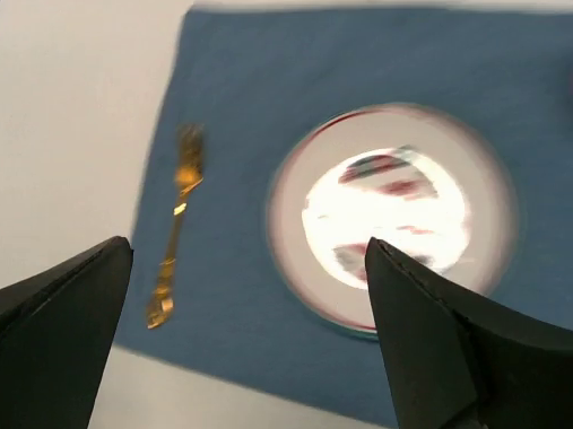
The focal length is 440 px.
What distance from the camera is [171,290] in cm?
42.7

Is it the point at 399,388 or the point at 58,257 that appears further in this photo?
the point at 58,257

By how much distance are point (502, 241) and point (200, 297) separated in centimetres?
26.6

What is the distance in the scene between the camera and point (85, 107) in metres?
0.500

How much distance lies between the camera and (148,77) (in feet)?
1.591

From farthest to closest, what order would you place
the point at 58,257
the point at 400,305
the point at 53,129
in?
1. the point at 53,129
2. the point at 58,257
3. the point at 400,305

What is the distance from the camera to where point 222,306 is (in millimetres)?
411

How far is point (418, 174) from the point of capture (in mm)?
387

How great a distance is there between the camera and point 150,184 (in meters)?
0.455

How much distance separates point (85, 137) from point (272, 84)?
0.226 meters

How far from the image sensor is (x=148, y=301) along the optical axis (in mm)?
430

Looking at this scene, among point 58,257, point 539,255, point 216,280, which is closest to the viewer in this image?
point 539,255

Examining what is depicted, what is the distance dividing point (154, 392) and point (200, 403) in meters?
0.048

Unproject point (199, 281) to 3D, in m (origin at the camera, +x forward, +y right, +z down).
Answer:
(0.421, -0.083, 0.064)

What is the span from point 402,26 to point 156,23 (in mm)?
276

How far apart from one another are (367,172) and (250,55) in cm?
17.8

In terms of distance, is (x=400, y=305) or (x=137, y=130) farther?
(x=137, y=130)

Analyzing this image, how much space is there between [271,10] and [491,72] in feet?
0.744

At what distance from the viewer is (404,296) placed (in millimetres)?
115

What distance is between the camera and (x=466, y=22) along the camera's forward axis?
405 millimetres

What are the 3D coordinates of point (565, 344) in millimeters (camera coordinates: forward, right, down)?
(68, 41, 19)

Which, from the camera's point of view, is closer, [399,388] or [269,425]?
[399,388]

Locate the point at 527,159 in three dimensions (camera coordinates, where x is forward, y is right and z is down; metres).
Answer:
(0.369, 0.197, -0.045)
